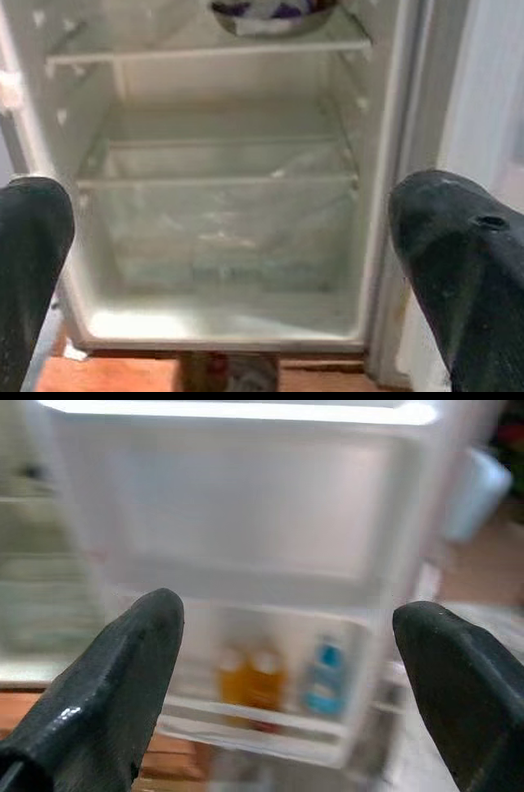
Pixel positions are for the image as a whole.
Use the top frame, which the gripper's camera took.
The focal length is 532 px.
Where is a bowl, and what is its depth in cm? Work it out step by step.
Location: (274, 7)
Opposite edges: (209, 7), (335, 7)
Span in the image = 335 - 209 = 126 px
Actual span ≈ 15.3 cm
Depth = focal length × actual span / span in the image = 532 × 15.3 / 126 = 64.6 cm
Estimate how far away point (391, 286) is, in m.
0.629
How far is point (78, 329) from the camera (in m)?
0.798
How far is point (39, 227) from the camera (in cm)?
8.6
